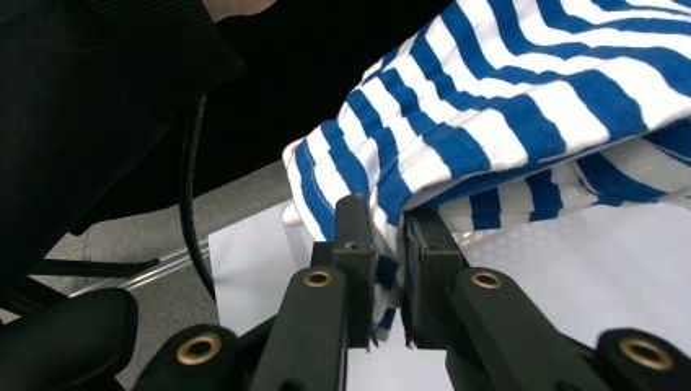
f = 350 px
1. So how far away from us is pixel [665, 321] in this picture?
about 0.265 m
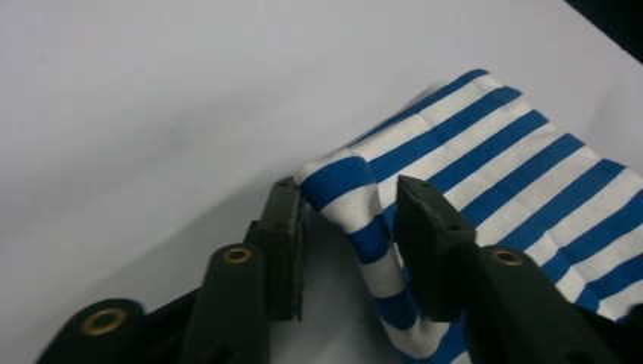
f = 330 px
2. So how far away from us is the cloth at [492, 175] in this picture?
about 0.130 m
